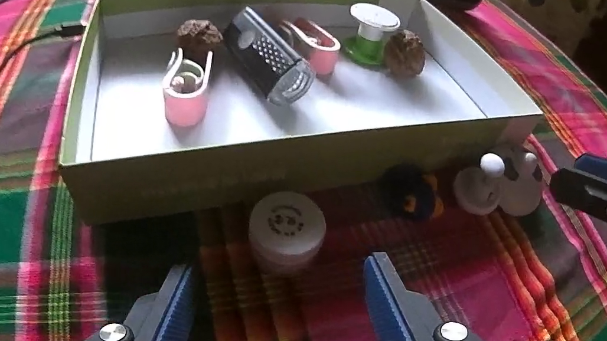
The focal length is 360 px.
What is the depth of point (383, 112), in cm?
20.2
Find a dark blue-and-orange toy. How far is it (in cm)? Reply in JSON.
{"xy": [411, 192], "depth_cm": 14.9}
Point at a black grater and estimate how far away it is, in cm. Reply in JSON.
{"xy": [270, 57], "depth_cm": 18.2}
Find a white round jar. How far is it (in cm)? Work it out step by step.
Pixel: (286, 233)
Endpoints: (287, 191), (287, 274)
Apparent size = 274 - 191 = 83 px
Real size ≈ 3.0 cm
Distance from the camera = focal length · real size / apparent size = 360 · 3.0 / 83 = 13.0 cm
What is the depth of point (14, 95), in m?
0.17
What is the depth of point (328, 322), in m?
0.12
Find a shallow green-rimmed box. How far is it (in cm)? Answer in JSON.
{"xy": [222, 174], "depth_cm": 12.8}
